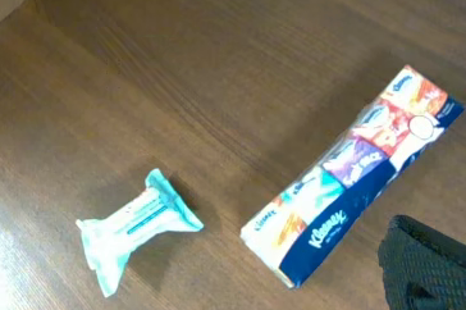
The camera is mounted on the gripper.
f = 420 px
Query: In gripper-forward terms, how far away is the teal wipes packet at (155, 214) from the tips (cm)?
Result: approx. 26.6 cm
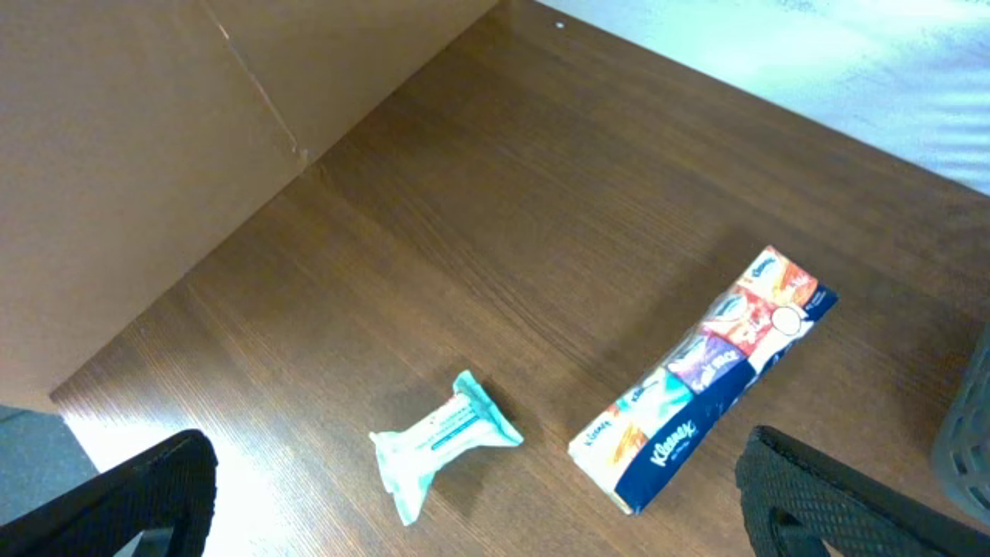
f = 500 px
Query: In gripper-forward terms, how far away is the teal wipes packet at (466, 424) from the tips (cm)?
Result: approx. 26.6 cm
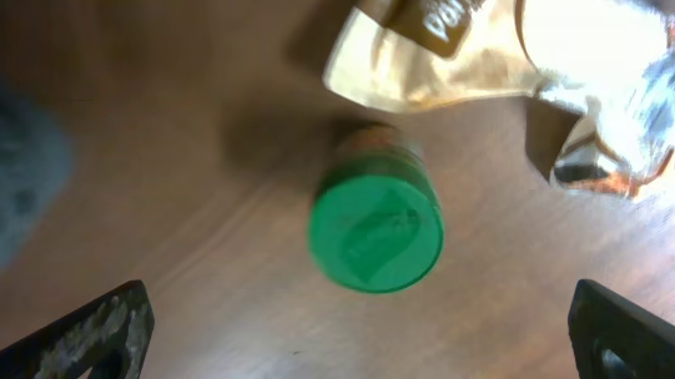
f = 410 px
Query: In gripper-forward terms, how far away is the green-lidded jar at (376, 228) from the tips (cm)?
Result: approx. 8.6 cm
